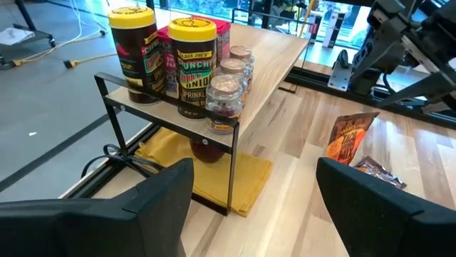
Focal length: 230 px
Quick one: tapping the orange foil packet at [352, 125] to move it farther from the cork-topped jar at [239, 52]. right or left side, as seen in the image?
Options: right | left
left
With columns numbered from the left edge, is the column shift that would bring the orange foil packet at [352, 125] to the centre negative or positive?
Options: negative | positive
negative
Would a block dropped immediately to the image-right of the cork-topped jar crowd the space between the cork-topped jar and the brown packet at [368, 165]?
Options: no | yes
yes
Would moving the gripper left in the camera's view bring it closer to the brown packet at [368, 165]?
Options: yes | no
no
